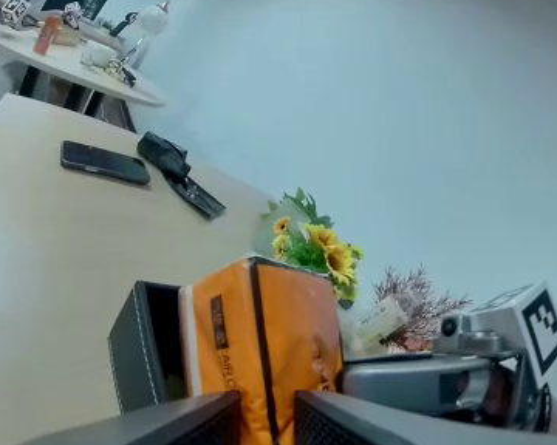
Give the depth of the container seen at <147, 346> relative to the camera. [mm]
117 millimetres
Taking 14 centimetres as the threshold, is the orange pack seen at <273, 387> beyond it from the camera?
no
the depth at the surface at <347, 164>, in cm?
104.3 centimetres
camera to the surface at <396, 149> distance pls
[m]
0.939 metres
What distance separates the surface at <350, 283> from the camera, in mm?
420 millimetres
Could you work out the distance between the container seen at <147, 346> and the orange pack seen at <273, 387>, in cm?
8.3 centimetres
